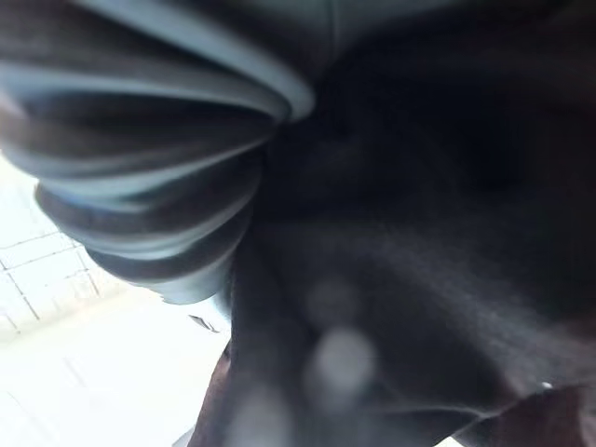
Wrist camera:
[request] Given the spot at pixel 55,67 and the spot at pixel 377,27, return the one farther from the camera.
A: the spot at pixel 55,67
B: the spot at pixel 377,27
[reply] B: the spot at pixel 377,27
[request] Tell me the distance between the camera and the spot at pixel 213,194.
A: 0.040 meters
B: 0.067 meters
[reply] B: 0.067 meters
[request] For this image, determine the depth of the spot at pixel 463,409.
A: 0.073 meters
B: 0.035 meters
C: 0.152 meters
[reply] A: 0.073 meters
